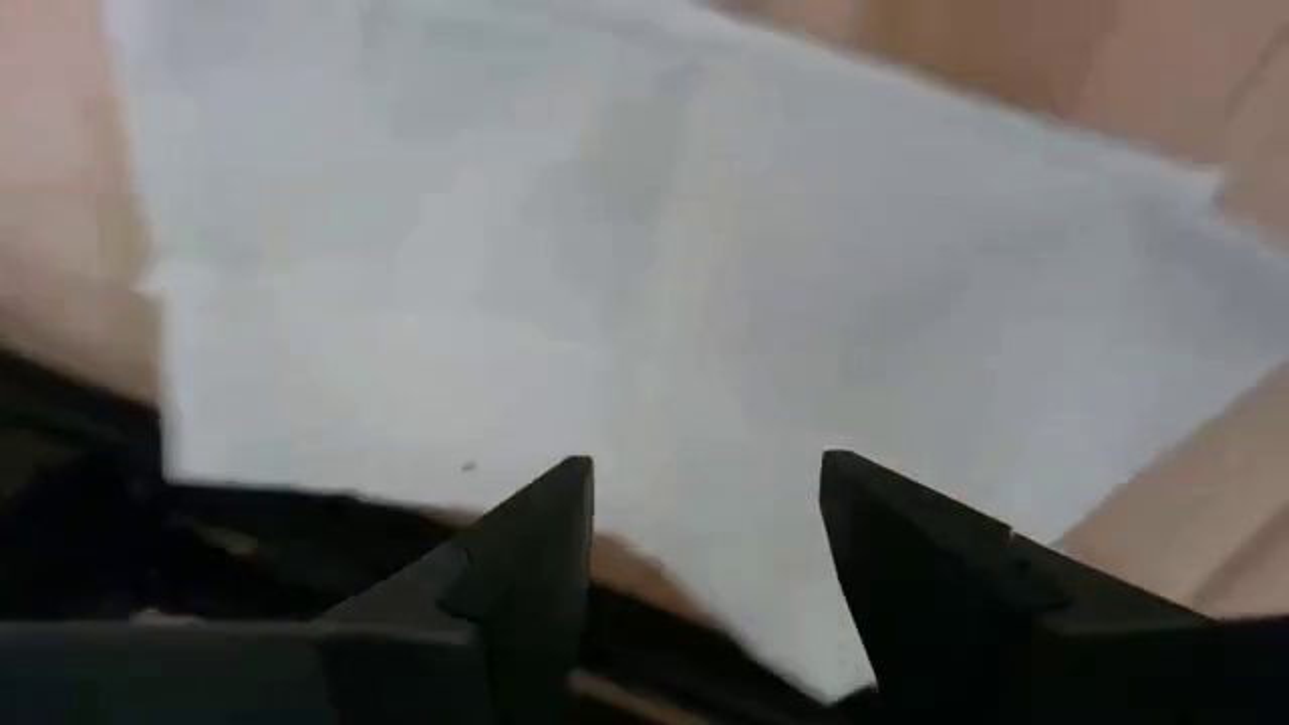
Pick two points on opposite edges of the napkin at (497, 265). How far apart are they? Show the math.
True span ≈ 26.7 cm
Opposite edges: (130, 145), (1132, 474)
Span in the image = sqrt((1132 - 130)^2 + (474 - 145)^2) = 1055 px
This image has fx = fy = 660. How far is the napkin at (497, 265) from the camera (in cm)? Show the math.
Depth = focal length * true span / span in the image = 660 * 26.7 / 1055 = 16.7 cm
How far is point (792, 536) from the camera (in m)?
0.18
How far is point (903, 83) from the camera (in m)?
0.13
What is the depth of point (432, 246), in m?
0.17
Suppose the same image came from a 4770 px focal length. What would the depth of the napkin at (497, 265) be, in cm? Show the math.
Depth = focal length * true span / span in the image = 4770 * 26.7 / 1055 = 120.7 cm
